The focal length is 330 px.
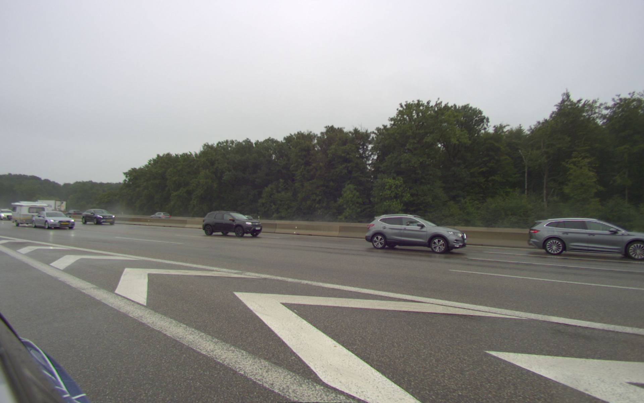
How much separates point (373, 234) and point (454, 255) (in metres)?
3.63

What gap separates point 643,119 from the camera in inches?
2484

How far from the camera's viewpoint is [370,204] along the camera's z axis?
252 feet

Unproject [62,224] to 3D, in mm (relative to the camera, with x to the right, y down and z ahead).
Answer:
(-20563, 1864, 27052)

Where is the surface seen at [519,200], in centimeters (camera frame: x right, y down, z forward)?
(4119, 1, 6810)

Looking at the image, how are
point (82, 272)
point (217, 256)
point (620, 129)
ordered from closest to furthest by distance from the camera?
point (82, 272) → point (217, 256) → point (620, 129)

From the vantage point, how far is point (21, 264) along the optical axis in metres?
9.08

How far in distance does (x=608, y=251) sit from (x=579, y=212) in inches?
2062

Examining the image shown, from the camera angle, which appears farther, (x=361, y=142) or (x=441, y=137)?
(x=361, y=142)

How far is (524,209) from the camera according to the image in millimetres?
60457

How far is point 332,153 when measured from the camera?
7171cm

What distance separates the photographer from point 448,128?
60.8m

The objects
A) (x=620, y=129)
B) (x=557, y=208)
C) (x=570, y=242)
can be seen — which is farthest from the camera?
(x=620, y=129)

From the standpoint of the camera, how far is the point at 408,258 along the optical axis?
38.6ft

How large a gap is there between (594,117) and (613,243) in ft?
230

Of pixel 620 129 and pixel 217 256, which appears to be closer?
pixel 217 256

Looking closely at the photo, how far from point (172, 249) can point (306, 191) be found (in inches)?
2423

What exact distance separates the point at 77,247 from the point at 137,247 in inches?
81.8

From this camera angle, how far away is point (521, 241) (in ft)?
50.0

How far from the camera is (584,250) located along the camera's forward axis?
14.0 metres

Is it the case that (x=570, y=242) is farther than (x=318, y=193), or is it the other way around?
(x=318, y=193)

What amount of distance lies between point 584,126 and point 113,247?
282ft

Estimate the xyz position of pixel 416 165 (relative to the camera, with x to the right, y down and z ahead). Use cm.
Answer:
(1846, -628, 6214)
